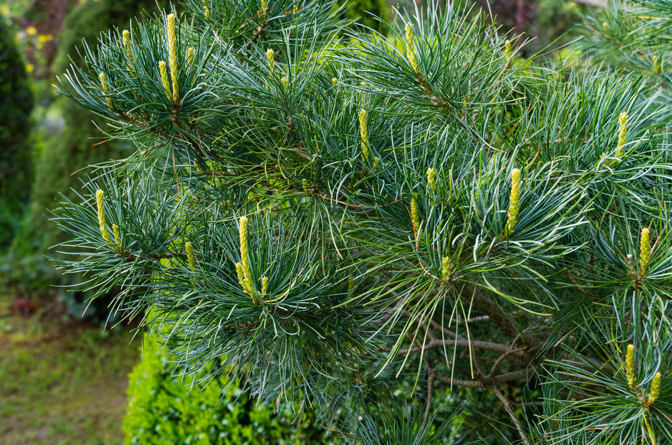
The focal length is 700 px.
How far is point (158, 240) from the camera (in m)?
0.673
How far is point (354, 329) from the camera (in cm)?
67.2
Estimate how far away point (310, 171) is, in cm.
64.1
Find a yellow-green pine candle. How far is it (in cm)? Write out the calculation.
Location: (173, 56)
Edges: (170, 14), (175, 104)
Apparent size = √((175 - 170)² + (104 - 14)²) = 90 px
True size ≈ 7.8 cm
Depth = focal length · true size / apparent size = 700 · 7.8 / 90 = 60.7 cm
